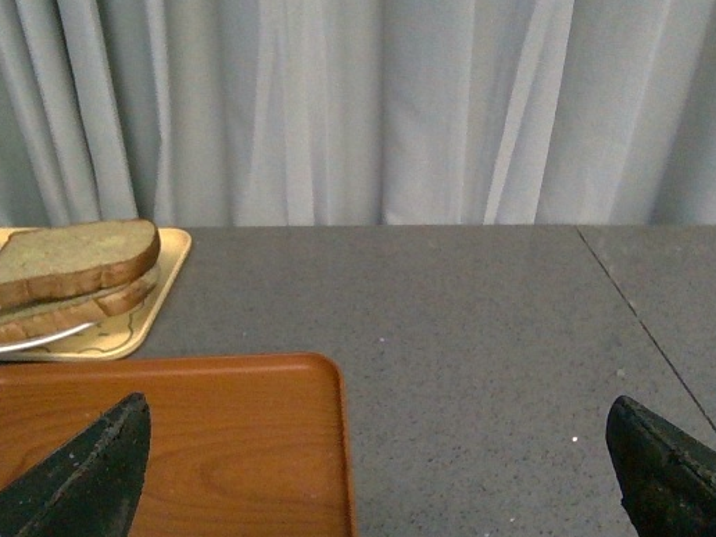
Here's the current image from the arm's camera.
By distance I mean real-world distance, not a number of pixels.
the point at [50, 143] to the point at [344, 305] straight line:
39.3 cm.
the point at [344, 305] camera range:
54.7 cm.
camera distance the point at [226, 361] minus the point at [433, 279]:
-12.9 cm.
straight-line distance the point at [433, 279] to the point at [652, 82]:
31.5 cm.
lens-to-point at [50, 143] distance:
62.2 cm.
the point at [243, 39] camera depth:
56.0 cm.
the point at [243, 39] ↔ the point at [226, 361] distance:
32.6 cm.
